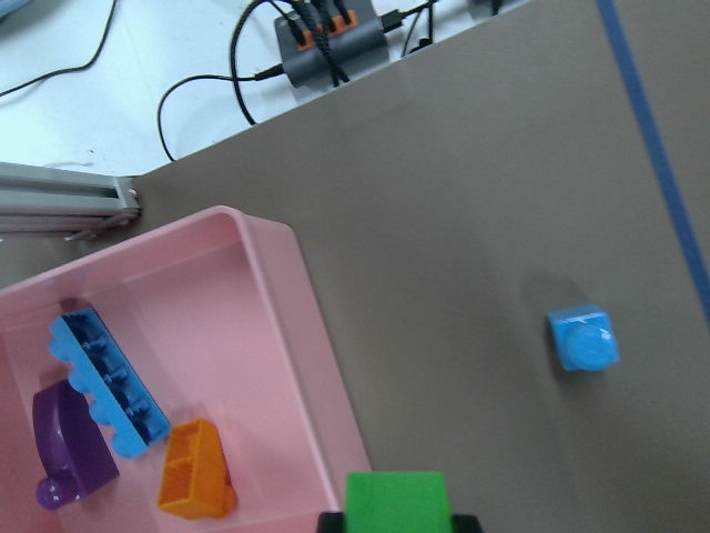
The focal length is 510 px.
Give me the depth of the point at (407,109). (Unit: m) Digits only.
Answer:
0.366
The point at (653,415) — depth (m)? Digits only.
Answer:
0.343
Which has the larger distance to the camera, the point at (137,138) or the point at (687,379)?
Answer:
point at (137,138)
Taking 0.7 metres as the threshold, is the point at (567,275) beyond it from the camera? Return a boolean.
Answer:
false
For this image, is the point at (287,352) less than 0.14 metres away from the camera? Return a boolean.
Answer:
false
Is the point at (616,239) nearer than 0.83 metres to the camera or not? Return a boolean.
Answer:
true
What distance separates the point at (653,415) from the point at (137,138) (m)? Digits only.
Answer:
0.532
